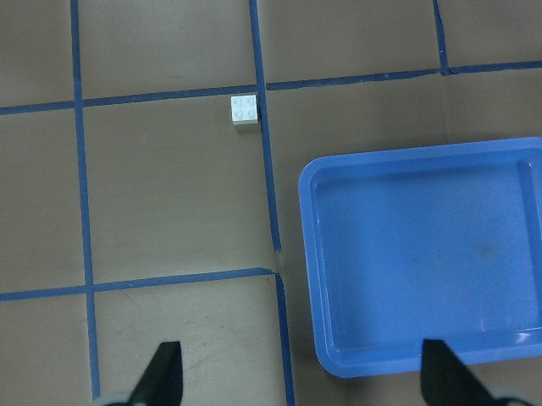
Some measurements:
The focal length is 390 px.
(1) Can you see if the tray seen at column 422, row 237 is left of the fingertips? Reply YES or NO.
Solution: NO
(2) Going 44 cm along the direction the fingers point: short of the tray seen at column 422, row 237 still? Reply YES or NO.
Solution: NO
